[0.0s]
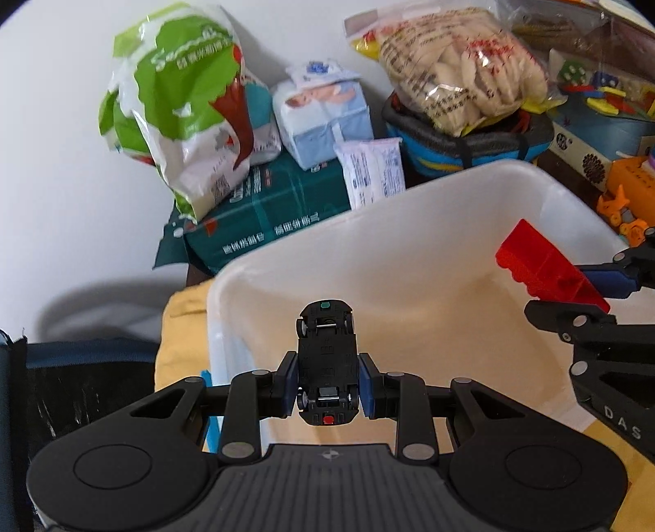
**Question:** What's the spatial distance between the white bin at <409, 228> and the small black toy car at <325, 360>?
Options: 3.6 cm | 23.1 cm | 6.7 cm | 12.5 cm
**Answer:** 12.5 cm

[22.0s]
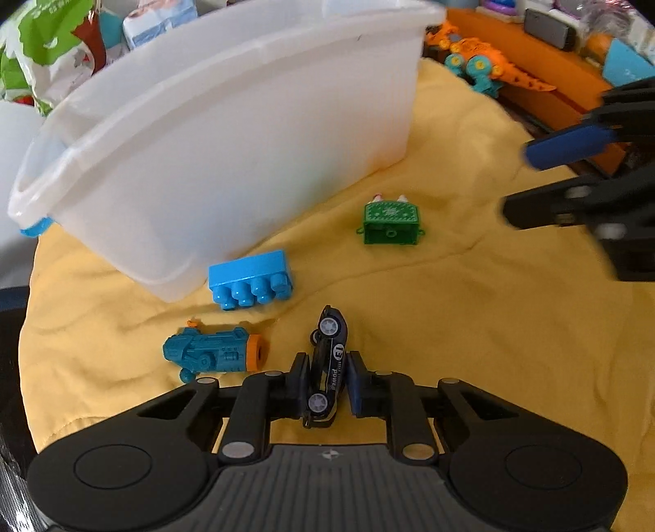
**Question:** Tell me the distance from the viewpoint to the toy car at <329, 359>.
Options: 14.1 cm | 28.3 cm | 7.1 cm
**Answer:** 14.1 cm

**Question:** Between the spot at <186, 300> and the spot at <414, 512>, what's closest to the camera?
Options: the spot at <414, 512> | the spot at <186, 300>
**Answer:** the spot at <414, 512>

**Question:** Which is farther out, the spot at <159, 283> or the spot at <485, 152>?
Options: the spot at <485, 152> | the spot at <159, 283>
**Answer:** the spot at <485, 152>

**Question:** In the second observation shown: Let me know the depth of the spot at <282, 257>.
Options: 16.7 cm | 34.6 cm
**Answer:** 16.7 cm

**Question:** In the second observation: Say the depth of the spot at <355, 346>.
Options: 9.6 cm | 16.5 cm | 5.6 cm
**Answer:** 16.5 cm

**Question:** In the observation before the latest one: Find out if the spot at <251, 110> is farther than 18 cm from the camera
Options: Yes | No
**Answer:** Yes

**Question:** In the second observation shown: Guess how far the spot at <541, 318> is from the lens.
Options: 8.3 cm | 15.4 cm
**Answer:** 15.4 cm

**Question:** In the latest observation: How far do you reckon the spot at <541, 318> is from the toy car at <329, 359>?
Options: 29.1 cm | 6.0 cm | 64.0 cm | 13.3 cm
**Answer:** 13.3 cm

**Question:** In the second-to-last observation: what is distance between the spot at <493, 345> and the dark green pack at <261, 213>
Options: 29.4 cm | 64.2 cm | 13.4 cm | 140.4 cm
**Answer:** 29.4 cm

